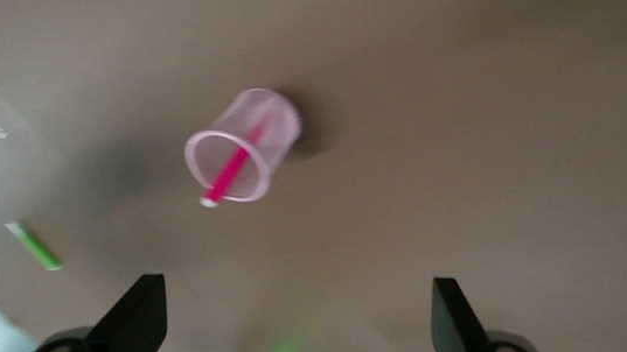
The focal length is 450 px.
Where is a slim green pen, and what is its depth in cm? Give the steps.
Location: (35, 245)
Opposite edges: (12, 222), (57, 270)
Size in the image = sqrt((57 - 12)^2 + (270 - 222)^2) = 66 px
Actual size: about 14.1 cm
Depth = focal length * actual size / size in the image = 450 * 14.1 / 66 = 96.1 cm
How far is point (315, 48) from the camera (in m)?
0.464
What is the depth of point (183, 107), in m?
0.572
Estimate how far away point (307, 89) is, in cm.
49.6
